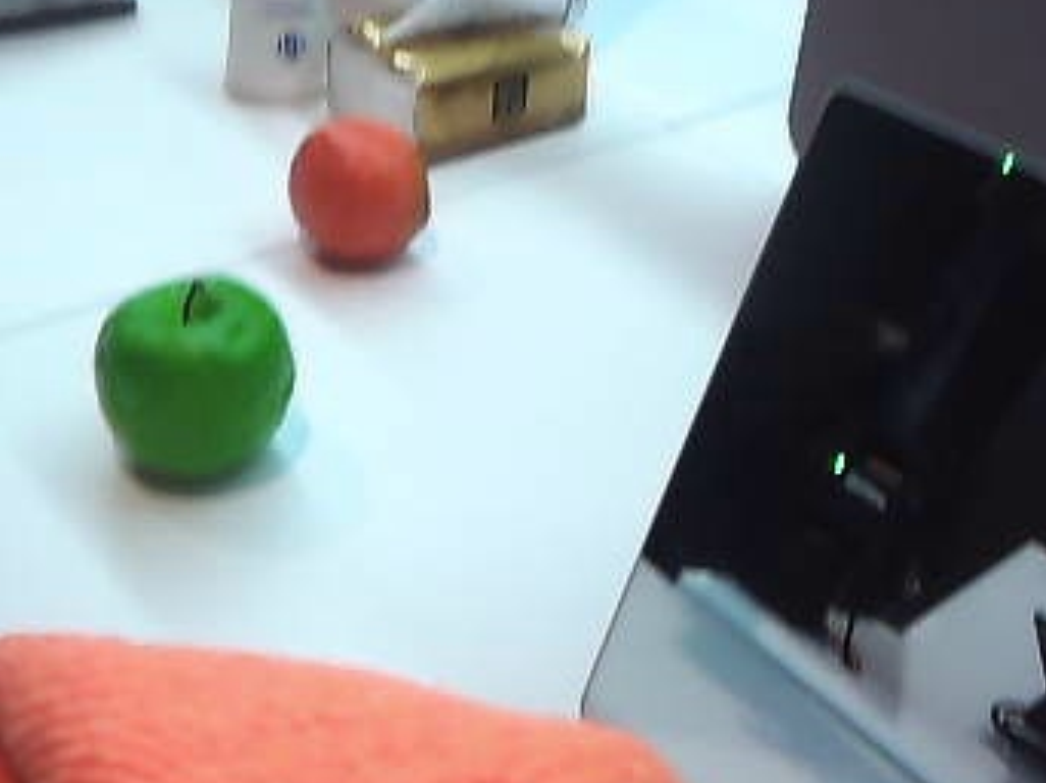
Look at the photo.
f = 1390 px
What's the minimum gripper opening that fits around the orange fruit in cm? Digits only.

7.1

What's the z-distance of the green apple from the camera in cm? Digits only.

53.9

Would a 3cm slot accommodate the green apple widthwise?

No.

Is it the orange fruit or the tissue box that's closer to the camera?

orange fruit

